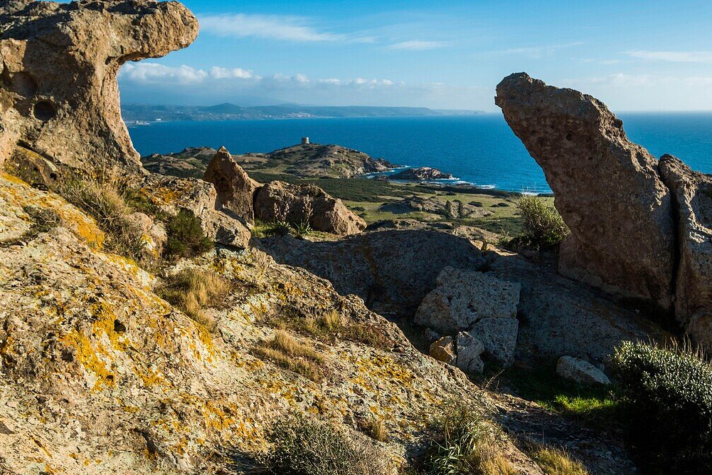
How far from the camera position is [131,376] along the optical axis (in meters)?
5.52

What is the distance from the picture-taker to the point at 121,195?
395 inches

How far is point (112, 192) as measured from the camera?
9.26 meters

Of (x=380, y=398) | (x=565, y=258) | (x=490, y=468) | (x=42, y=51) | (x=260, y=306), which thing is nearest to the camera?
(x=490, y=468)

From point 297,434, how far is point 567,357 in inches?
362

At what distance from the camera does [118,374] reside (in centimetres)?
543

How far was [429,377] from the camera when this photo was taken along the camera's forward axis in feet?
27.3

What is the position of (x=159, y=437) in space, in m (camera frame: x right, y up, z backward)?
(-1.92, -1.96, -4.97)

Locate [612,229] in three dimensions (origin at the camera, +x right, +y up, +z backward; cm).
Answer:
(820, 25, -1599)

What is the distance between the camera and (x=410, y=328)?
13.6 metres

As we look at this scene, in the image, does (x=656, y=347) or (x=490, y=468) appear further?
(x=656, y=347)

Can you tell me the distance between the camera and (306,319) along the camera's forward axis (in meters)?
8.99

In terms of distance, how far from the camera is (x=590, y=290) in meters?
16.4

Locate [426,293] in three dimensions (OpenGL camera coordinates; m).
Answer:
(2.17, -1.73, -15.48)

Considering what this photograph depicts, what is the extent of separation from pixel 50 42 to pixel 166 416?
9885mm

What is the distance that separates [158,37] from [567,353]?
13680 mm

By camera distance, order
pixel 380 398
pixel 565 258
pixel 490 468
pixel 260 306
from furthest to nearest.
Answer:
pixel 565 258
pixel 260 306
pixel 380 398
pixel 490 468

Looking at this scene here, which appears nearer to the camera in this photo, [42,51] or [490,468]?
[490,468]

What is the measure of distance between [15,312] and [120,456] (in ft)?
6.13

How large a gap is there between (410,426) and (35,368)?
14.8 ft

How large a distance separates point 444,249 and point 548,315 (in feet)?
13.3

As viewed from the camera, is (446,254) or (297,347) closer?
(297,347)

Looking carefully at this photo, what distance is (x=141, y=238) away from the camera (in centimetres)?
880
